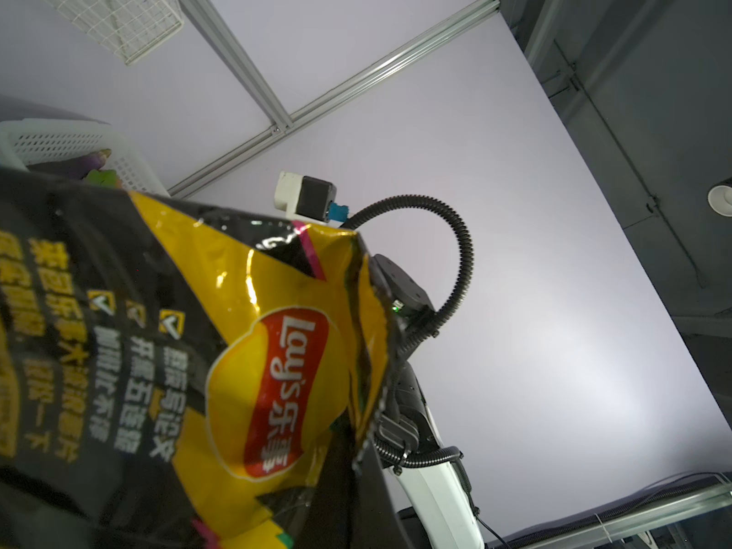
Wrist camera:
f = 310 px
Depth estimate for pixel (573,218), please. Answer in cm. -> The camera is 68.4 centimetres from pixel (573,218).
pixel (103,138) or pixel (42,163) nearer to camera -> Pixel (42,163) is nearer the lens.
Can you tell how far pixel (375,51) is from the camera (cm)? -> About 70.0 centimetres from the camera.
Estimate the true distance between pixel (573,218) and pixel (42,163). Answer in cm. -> My estimate is 99.4 centimetres.
